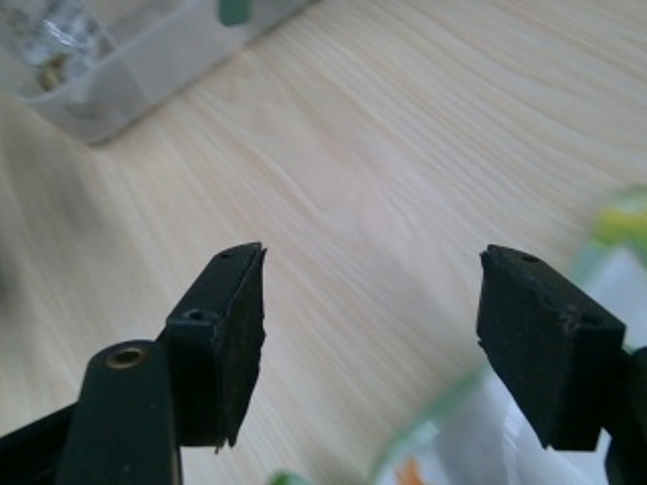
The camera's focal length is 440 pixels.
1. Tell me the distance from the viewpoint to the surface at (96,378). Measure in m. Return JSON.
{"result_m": 0.062}
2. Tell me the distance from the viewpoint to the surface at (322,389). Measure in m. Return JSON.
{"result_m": 0.191}
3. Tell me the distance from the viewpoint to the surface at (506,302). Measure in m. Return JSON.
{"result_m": 0.087}
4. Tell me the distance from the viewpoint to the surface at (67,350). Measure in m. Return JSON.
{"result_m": 0.232}
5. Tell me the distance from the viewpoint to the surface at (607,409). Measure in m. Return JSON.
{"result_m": 0.069}
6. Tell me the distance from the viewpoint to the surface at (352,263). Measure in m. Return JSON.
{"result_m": 0.215}
